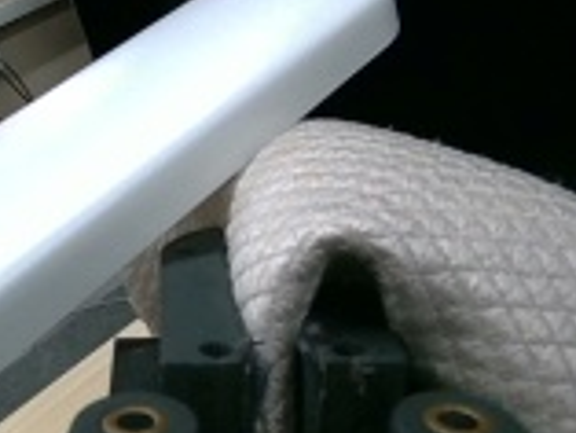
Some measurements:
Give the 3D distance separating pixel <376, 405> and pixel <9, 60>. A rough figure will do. Taking depth into account, pixel <376, 405> and pixel <9, 60> are 174 cm apart.
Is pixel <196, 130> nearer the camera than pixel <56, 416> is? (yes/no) yes
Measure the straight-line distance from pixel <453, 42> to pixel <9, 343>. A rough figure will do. The vector from pixel <453, 42> to pixel <9, 343> has a length of 129 cm.
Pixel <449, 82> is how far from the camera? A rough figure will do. The depth of pixel <449, 82> is 135 cm.
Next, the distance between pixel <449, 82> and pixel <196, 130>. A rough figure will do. In the real scene, pixel <449, 82> and pixel <196, 130> are separated by 129 cm, point to point.
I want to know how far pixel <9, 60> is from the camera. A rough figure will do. Pixel <9, 60> is at a depth of 166 cm.
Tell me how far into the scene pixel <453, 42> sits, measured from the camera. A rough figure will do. The z-distance from the camera to pixel <453, 42> is 130 cm.
